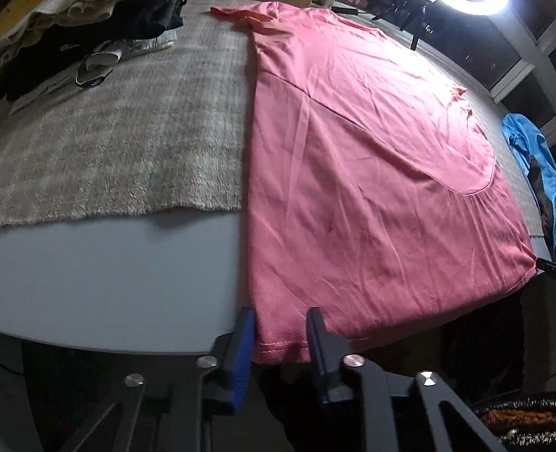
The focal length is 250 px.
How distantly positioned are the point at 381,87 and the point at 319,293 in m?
0.288

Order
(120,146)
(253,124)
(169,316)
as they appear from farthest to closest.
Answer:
(253,124), (120,146), (169,316)

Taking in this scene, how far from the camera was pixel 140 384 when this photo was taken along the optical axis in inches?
2.25

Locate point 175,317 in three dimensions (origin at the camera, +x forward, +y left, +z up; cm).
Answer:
(11.6, 5.5, -4.8)

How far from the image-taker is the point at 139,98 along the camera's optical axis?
6.72 inches

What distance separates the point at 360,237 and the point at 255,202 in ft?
0.240

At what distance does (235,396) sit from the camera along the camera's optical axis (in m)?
0.062

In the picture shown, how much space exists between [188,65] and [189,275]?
213mm

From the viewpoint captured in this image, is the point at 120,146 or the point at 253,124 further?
the point at 253,124

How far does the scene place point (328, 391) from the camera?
63 millimetres

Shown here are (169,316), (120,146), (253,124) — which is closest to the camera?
(169,316)

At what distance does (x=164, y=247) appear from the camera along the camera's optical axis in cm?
13.0

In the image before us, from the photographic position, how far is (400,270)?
0.159 metres

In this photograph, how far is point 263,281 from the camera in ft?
0.435

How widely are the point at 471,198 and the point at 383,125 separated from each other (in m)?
0.137

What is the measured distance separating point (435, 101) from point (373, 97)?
0.610ft

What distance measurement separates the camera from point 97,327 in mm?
101

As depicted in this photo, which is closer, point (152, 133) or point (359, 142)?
point (152, 133)

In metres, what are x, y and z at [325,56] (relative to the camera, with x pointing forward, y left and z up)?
(0.272, -0.063, 0.233)

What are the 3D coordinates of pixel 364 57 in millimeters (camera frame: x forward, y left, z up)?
(312, -136, 277)

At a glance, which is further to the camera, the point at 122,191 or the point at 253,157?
the point at 253,157

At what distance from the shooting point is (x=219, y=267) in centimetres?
13.3

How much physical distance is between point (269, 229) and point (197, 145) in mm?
80
